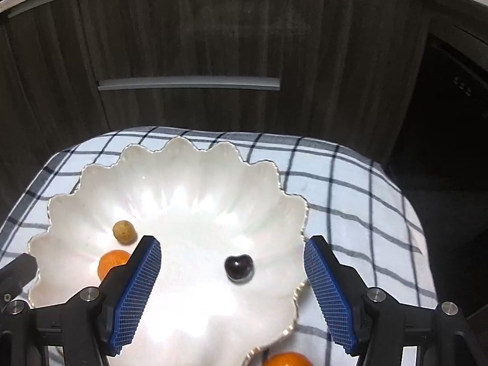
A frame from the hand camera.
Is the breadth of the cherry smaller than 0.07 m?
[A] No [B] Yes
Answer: [B] Yes
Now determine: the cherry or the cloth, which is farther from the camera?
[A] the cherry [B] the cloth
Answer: [B] the cloth
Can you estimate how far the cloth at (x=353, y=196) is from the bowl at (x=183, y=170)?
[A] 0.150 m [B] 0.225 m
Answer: [B] 0.225 m
